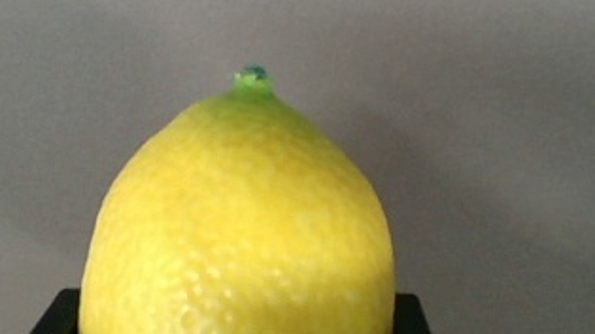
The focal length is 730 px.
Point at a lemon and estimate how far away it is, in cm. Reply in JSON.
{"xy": [237, 287], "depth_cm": 11.5}
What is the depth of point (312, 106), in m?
0.241
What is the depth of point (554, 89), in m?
0.231
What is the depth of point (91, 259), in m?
0.134
